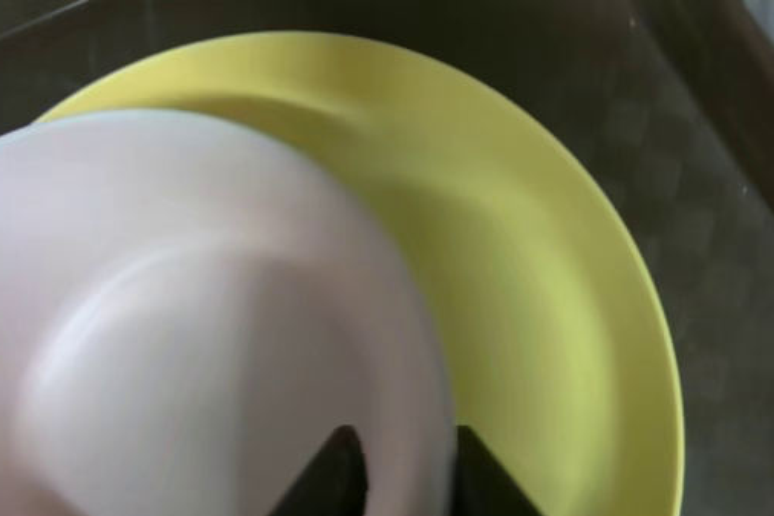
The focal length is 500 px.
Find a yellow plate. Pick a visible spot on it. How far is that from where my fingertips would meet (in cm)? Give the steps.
Where the fingertips would meet: pixel (392, 452), depth ~ 9.5 cm
Yellow plate: pixel (491, 207), depth ~ 13.2 cm
Ahead = object depth - fingertip depth = 13.2 - 9.5 = 3.7 cm
Right of the fingertips ~ 2.6 cm
Down from the fingertips ~ -5.2 cm
Total distance = sqrt(ahead**2 + right**2 + down**2) = sqrt(3.7**2 + 2.6**2 + (-5.2)**2) = 6.9 cm
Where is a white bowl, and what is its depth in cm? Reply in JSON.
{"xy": [165, 313], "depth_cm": 11.4}
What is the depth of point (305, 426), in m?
0.109
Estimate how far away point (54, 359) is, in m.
0.113
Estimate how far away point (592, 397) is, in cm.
12.4
